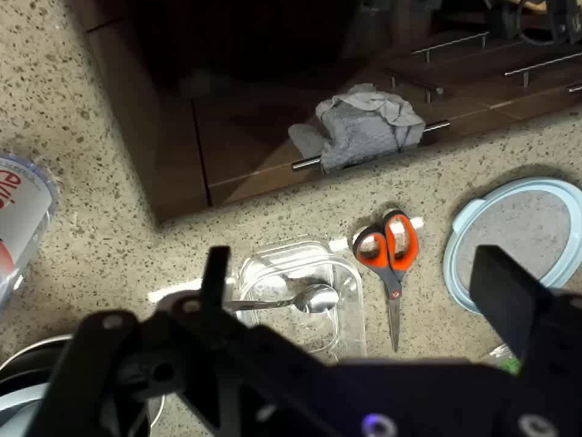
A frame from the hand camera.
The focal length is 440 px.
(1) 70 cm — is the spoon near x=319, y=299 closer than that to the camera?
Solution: Yes.
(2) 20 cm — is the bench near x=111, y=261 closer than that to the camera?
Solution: No.
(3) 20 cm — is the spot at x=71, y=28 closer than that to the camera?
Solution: No.
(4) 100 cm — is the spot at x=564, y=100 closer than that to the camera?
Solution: Yes.
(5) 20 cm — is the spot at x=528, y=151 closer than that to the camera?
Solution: No.
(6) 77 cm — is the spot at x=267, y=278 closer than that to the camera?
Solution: Yes.
